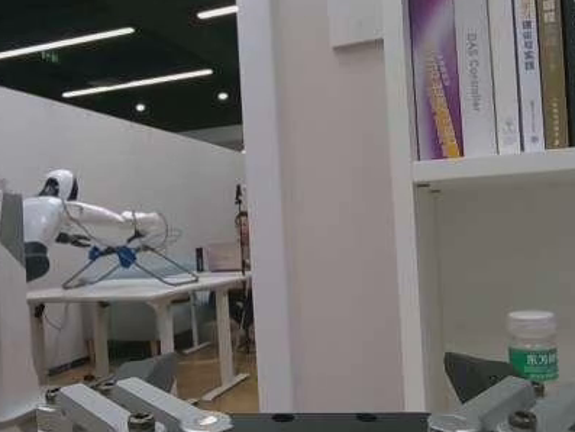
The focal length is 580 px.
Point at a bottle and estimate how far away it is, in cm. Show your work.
Position in the image: (533, 348)
Opposite edges: (509, 348), (556, 348)
Apparent size = 556 - 509 = 47 px
Actual size ≈ 3.9 cm
Distance from the camera = focal length × actual size / apparent size = 580 × 3.9 / 47 = 48.1 cm
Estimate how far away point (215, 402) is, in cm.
336.5
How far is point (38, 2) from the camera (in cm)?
648.1
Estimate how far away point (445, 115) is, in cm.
55.1
